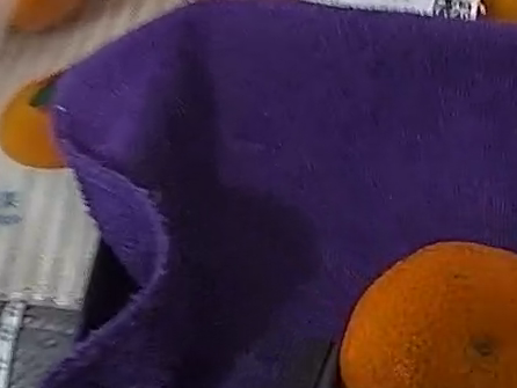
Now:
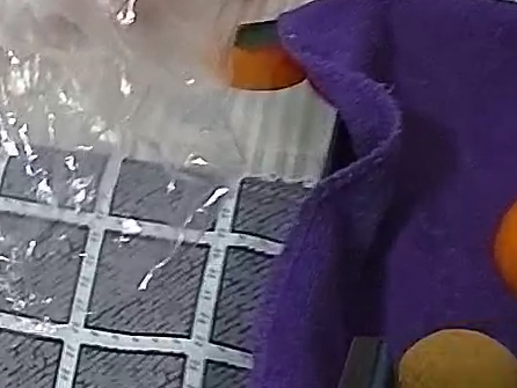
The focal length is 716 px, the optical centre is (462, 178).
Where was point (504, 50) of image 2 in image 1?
[376, 84]
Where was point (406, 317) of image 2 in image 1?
out of view
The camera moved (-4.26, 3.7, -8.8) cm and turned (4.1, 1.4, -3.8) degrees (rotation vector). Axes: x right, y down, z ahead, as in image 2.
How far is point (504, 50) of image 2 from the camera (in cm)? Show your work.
In image 1: (376, 84)
Lens distortion: small
Corrected for the turn = (376, 84) rotated by (-4.1, -1.4, 3.8) degrees = (364, 129)
Shift in x = 364 - 504 = -140 px
Pixels from centre = 364 - 462 = -98 px
Depth = (focal length · move right - pixels from centre · move ahead) / shift = (716 · (-4.26) - (-98) · (-8.8)) / (-140) = (-3050.16 - 862.4) / (-140) = -3912.56 / (-140) = 27.9 cm
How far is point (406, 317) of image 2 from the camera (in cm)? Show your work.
In image 1: out of view, so can't triangulate
Depth ≈ 22.1 cm
